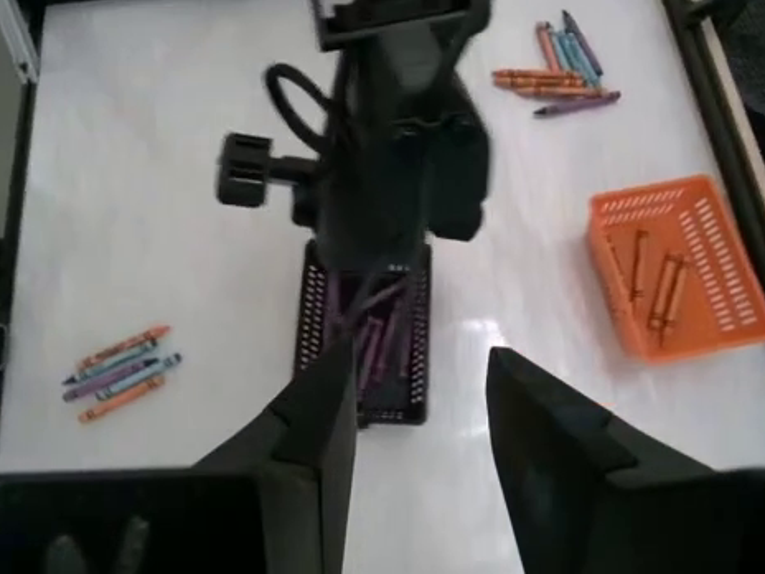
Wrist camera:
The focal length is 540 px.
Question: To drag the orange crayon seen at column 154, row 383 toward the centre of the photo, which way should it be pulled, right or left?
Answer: Right.

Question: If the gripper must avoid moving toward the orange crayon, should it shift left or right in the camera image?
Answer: Right.

